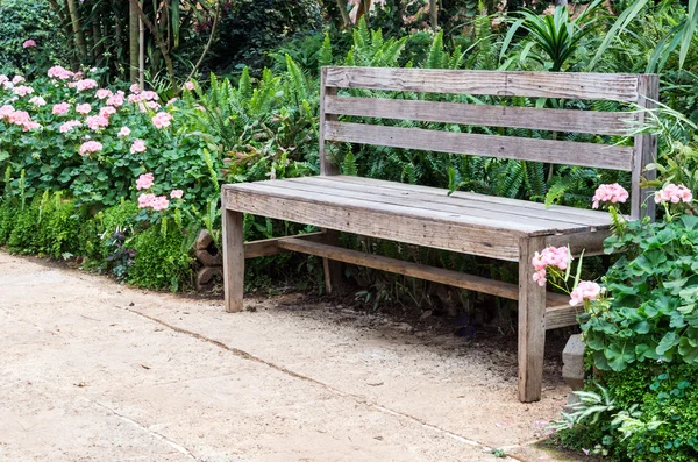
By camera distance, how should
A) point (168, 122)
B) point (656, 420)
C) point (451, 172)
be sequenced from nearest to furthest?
1. point (656, 420)
2. point (451, 172)
3. point (168, 122)

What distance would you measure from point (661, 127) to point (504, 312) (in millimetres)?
1252

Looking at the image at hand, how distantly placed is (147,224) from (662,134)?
118 inches

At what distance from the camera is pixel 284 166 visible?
560cm

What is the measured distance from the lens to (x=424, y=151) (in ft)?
16.9

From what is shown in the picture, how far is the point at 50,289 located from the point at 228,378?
1.95m

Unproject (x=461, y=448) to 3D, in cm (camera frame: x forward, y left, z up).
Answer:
(329, -35, -67)

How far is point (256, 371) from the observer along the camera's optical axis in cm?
415

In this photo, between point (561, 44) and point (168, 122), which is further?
point (168, 122)

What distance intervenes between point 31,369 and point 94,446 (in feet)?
3.20

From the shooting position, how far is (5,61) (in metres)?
11.5

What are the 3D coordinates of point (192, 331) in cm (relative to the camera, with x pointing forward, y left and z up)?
(479, 70, -45)

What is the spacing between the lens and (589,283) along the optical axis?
3.26 metres

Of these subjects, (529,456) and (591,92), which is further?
(591,92)

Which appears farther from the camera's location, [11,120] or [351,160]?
[11,120]

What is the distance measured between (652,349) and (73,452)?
5.79 ft

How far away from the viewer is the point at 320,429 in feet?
11.4

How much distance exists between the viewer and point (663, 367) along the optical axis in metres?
3.07

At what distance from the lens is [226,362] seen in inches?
169

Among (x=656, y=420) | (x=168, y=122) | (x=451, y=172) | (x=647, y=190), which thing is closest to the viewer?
(x=656, y=420)

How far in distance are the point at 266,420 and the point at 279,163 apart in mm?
2301

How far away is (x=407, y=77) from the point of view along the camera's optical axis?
16.0ft

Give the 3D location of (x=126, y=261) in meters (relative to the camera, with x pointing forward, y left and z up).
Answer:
(5.79, 1.21, -0.16)
